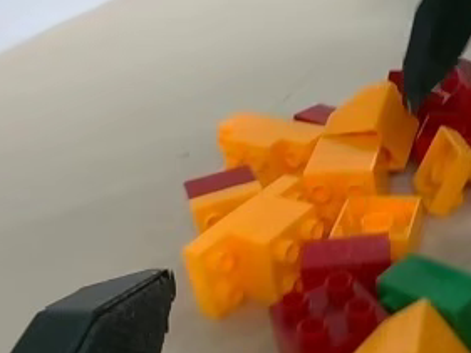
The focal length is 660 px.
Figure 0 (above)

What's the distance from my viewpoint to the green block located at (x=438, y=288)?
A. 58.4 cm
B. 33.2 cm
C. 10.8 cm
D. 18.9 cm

D.

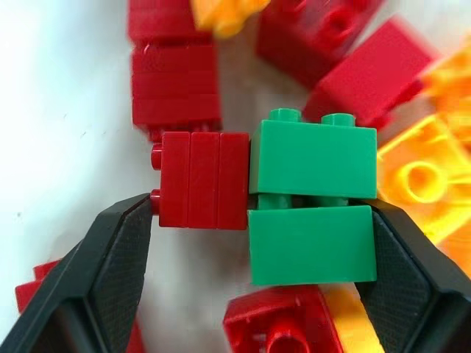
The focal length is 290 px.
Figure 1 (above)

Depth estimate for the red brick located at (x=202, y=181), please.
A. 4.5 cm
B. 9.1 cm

B.

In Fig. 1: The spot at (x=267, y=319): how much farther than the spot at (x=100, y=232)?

2.2 cm.

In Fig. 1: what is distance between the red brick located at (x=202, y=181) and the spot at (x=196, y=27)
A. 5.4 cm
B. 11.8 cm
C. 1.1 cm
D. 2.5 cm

A.

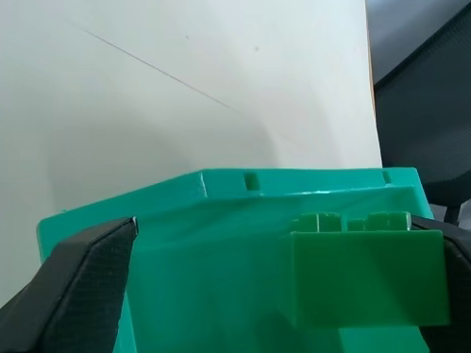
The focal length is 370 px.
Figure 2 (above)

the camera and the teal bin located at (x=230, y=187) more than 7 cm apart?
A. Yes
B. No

A.

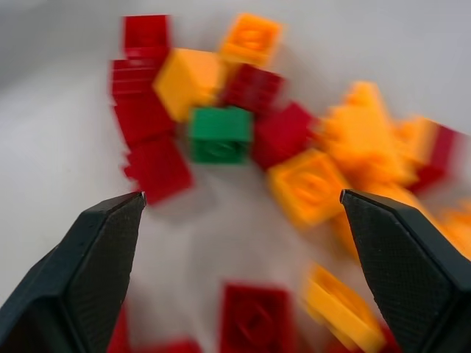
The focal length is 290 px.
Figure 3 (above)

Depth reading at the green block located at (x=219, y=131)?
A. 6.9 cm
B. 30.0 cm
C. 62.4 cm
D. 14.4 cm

D.

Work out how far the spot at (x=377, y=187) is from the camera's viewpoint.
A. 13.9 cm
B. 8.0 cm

A.

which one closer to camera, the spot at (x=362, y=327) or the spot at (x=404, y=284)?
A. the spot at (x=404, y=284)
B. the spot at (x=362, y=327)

A.

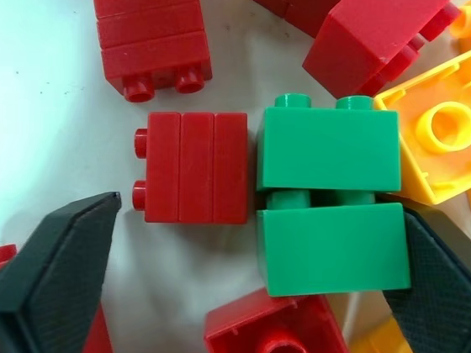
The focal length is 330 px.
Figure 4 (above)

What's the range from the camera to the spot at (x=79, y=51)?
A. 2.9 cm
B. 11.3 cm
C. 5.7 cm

B.

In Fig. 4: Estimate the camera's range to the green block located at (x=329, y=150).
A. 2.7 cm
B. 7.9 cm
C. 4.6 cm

B.

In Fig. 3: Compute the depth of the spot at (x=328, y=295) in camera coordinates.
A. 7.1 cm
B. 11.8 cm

B.

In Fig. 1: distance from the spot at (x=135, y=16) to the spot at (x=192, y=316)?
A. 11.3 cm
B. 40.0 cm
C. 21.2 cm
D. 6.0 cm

A.

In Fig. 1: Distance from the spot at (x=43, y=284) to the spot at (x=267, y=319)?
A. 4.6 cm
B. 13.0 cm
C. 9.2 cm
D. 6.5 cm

D.

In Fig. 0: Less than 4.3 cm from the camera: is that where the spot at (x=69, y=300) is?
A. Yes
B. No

B.

